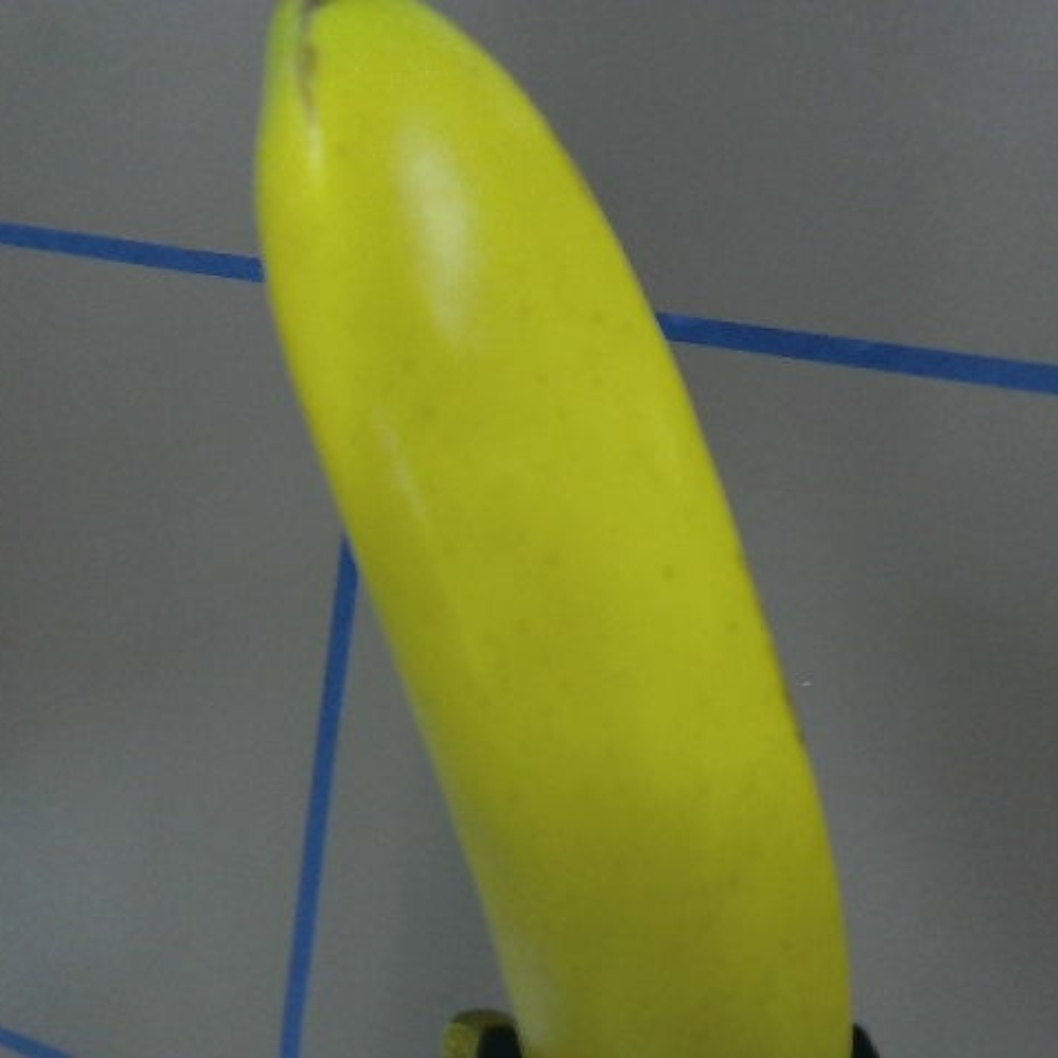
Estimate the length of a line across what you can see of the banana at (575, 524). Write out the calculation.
Actual size: about 3.7 cm
Edge pixels: (372, 595), (715, 476)
Size in the image = sqrt((715 - 372)^2 + (595 - 476)^2) = 363 px
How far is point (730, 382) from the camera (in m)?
0.382
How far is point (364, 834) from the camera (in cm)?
44.4
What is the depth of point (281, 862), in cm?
45.7
